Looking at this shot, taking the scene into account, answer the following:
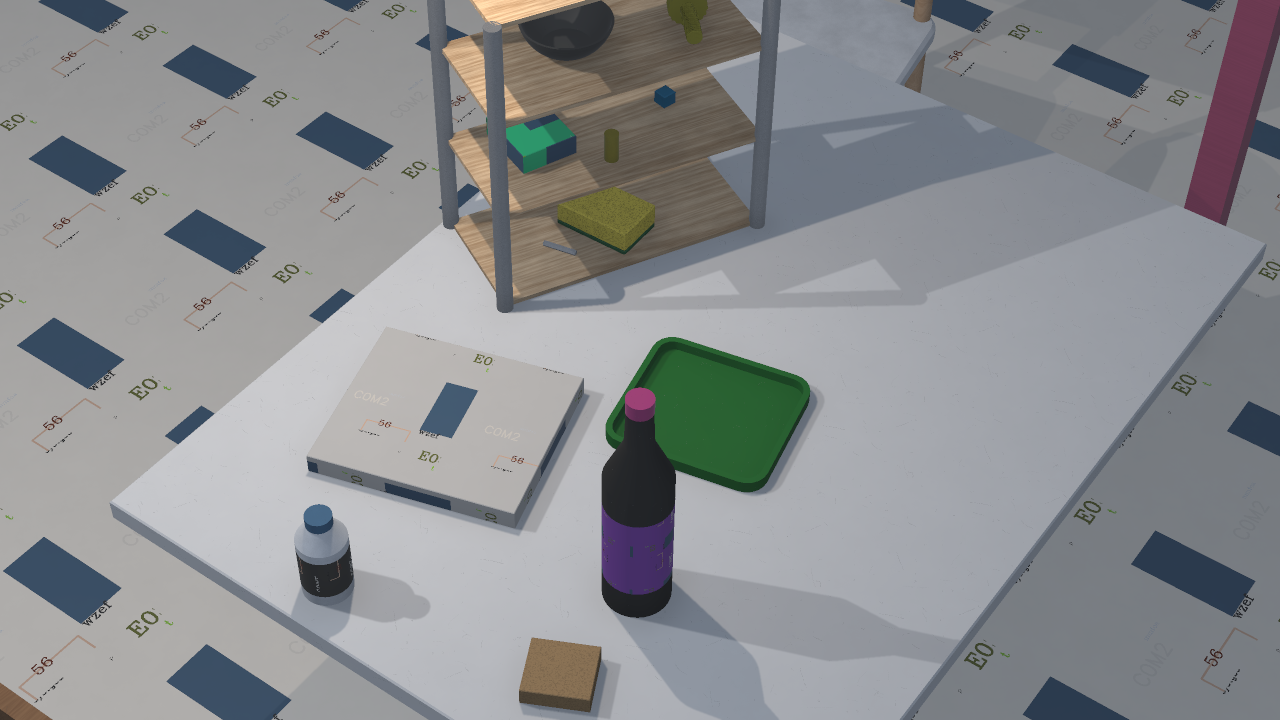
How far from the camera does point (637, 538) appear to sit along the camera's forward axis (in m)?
2.172

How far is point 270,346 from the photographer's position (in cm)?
353.0

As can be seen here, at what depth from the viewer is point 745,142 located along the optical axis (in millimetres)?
2598

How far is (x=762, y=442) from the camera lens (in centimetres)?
244.1

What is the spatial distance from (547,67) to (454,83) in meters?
1.585

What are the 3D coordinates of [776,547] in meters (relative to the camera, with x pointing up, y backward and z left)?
(-0.206, -2.337, -0.150)

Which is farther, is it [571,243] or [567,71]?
[571,243]

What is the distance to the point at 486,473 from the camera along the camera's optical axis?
93.39 inches

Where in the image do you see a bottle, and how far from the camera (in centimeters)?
[637, 516], 214.7 centimeters

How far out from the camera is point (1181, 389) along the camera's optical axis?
3.486 m

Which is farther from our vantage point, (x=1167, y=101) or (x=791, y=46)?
(x=1167, y=101)

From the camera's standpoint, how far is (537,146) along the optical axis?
254.2 cm

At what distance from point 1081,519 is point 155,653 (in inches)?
55.71

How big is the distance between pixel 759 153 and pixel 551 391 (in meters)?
0.412

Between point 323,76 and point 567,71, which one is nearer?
point 567,71

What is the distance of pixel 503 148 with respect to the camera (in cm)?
240.6

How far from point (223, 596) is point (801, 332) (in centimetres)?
108.0

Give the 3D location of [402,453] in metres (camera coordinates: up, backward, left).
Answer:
(-0.105, -2.391, 0.268)
